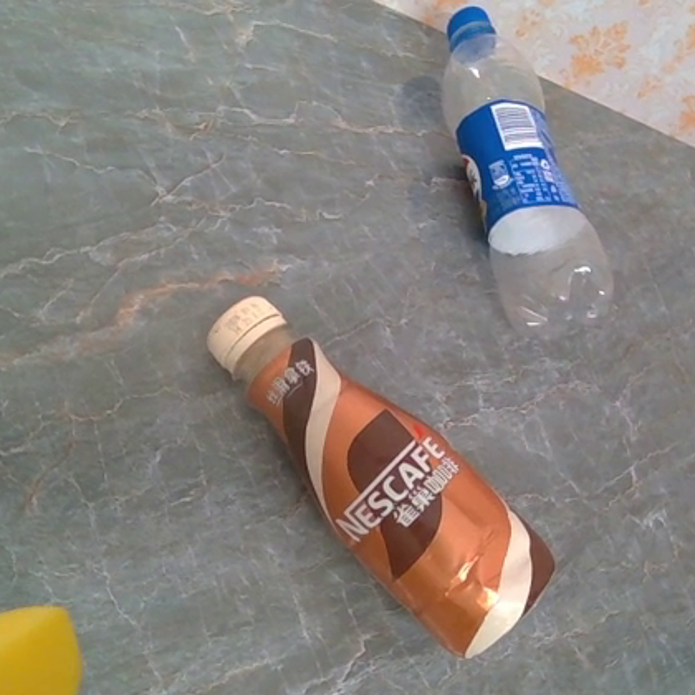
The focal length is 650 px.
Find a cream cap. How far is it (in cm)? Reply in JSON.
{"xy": [250, 318], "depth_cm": 25.9}
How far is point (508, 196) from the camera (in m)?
0.367
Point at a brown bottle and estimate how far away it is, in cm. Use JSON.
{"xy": [401, 497], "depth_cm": 23.7}
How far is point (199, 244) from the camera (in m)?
0.298
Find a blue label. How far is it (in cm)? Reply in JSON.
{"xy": [503, 139], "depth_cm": 37.7}
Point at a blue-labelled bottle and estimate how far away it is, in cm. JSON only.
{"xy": [551, 268], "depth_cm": 35.0}
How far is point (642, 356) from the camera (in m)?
0.448
